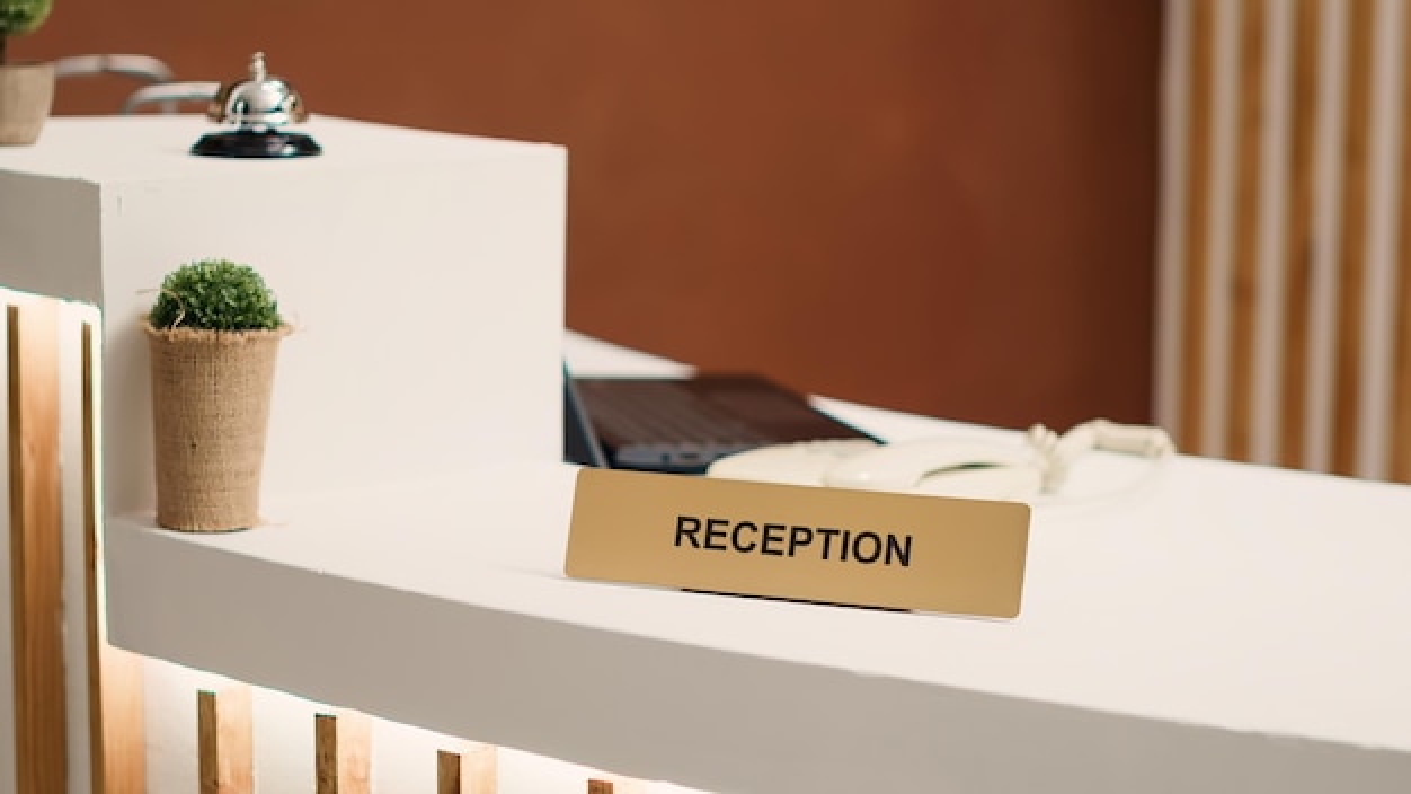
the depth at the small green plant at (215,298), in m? approximately 1.98 meters
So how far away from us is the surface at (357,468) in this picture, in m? approximately 2.14 meters
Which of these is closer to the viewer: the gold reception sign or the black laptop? the gold reception sign
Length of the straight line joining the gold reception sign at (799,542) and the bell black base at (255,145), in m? approximately 0.50 meters
